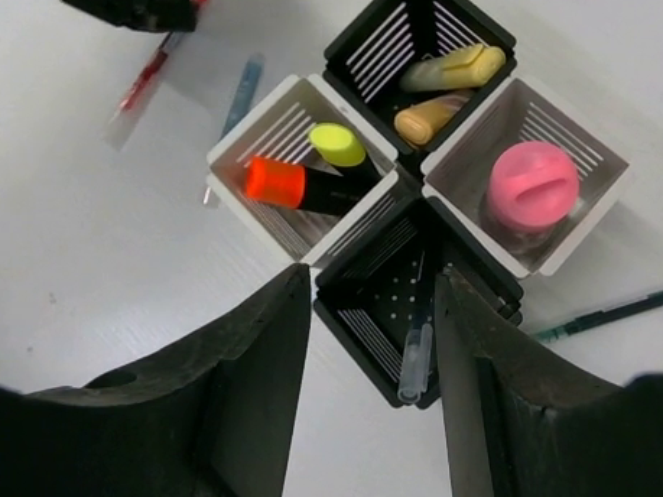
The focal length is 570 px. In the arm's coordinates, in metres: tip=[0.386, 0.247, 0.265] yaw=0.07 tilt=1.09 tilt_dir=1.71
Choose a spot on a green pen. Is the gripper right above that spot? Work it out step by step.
Green pen: pixel (613, 314)
Going straight down, the gripper lands at: (432, 310)
Error right in the image: about 0.118 m
Error up in the image: about -0.003 m
Image right, in the arm's axes = (cos(yaw), sin(yaw)) = (cos(0.07), sin(0.07)) = (0.998, 0.070)
Image up, in the arm's axes = (-sin(yaw), cos(yaw)) = (-0.070, 0.998)
Move = error right * image right + error up * image up = 0.118 * (0.998, 0.070) + (-0.003) * (-0.070, 0.998) = (0.118, 0.005) m
Target = tip + move = (0.386, 0.247) + (0.118, 0.005) = (0.504, 0.252) m
Length of the move = sqrt(0.118^2 + 0.005^2) = 0.118 m
Lined up (within 0.02 m)? 0.118 >= 0.02, so no
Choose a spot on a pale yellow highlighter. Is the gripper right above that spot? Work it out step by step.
Pale yellow highlighter: pixel (455, 68)
Going straight down, the gripper lands at: (432, 310)
Error right in the image: about 0.020 m
Error up in the image: about 0.131 m
Image right, in the arm's axes = (cos(yaw), sin(yaw)) = (cos(0.07), sin(0.07)) = (0.998, 0.070)
Image up, in the arm's axes = (-sin(yaw), cos(yaw)) = (-0.070, 0.998)
Move = error right * image right + error up * image up = 0.020 * (0.998, 0.070) + 0.131 * (-0.070, 0.998) = (0.011, 0.132) m
Target = tip + move = (0.386, 0.247) + (0.011, 0.132) = (0.397, 0.379) m
Length of the move = sqrt(0.011^2 + 0.132^2) = 0.132 m
Lined up (within 0.02 m)? 0.132 >= 0.02, so no
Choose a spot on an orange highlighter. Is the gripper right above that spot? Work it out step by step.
Orange highlighter: pixel (269, 182)
Going straight down, the gripper lands at: (432, 310)
Error right in the image: about -0.089 m
Error up in the image: about 0.070 m
Image right, in the arm's axes = (cos(yaw), sin(yaw)) = (cos(0.07), sin(0.07)) = (0.998, 0.070)
Image up, in the arm's axes = (-sin(yaw), cos(yaw)) = (-0.070, 0.998)
Move = error right * image right + error up * image up = -0.089 * (0.998, 0.070) + 0.070 * (-0.070, 0.998) = (-0.094, 0.064) m
Target = tip + move = (0.386, 0.247) + (-0.094, 0.064) = (0.292, 0.311) m
Length of the move = sqrt((-0.094)^2 + 0.064^2) = 0.114 m
Lined up (within 0.02 m)? 0.114 >= 0.02, so no
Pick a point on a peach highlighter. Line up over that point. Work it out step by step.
Peach highlighter: pixel (431, 119)
Going straight down, the gripper lands at: (432, 310)
Error right in the image: about 0.007 m
Error up in the image: about 0.097 m
Image right, in the arm's axes = (cos(yaw), sin(yaw)) = (cos(0.07), sin(0.07)) = (0.998, 0.070)
Image up, in the arm's axes = (-sin(yaw), cos(yaw)) = (-0.070, 0.998)
Move = error right * image right + error up * image up = 0.007 * (0.998, 0.070) + 0.097 * (-0.070, 0.998) = (0.000, 0.097) m
Target = tip + move = (0.386, 0.247) + (0.000, 0.097) = (0.386, 0.344) m
Length of the move = sqrt(0.000^2 + 0.097^2) = 0.097 m
Already lined up (within 0.02 m)? 0.097 >= 0.02, so no
